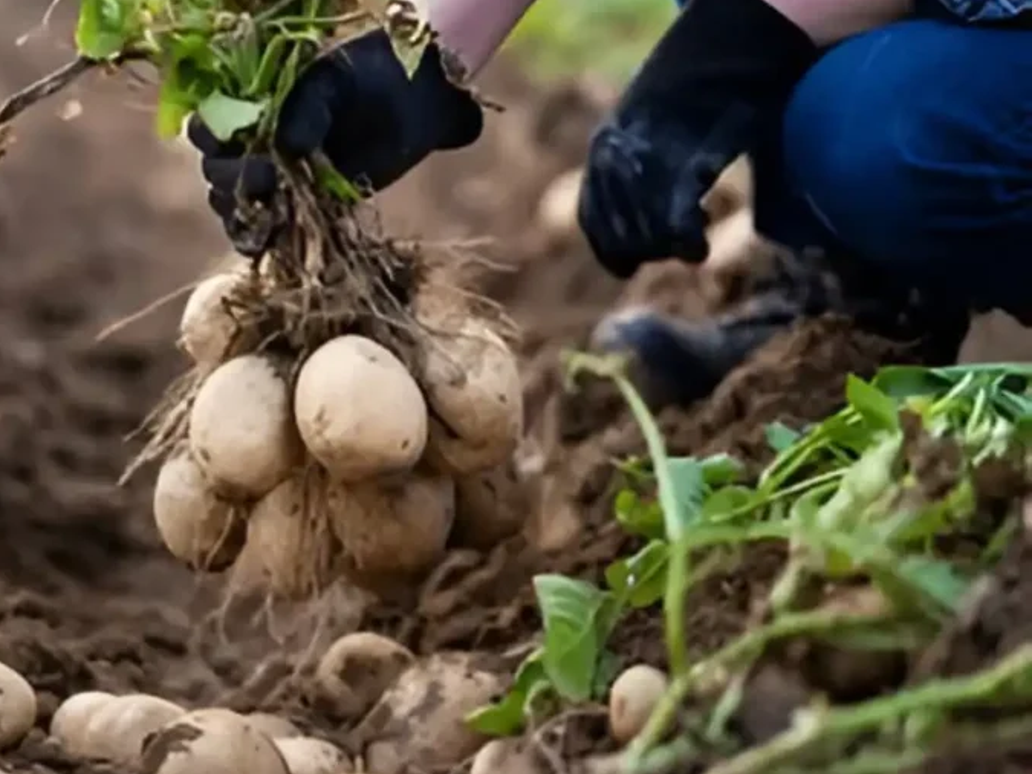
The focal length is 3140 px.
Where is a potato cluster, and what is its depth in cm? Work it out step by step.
Pixel: (337, 447)
Opposite edges: (159, 473), (519, 426)
Size in the image = sqrt((519 - 159)^2 + (473 - 426)^2) = 363 px
Actual size ≈ 17.5 cm
Distance = focal length * actual size / size in the image = 3140 * 17.5 / 363 = 151.4 cm
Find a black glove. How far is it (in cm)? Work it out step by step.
Pixel: (344, 127)
Opposite edges: (207, 193), (451, 83)
Size in the image = sqrt((451 - 207)^2 + (193 - 83)^2) = 268 px
Actual size ≈ 12.7 cm
Distance = focal length * actual size / size in the image = 3140 * 12.7 / 268 = 148.8 cm
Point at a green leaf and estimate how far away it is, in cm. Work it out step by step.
Pixel: (574, 632)
Opposite edges: (572, 578), (577, 699)
Size in the image = sqrt((577 - 572)^2 + (699 - 578)^2) = 121 px
Actual size ≈ 5.3 cm
Distance = focal length * actual size / size in the image = 3140 * 5.3 / 121 = 137.5 cm
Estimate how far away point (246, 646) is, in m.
1.70
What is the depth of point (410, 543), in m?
1.52
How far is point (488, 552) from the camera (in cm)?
163.6
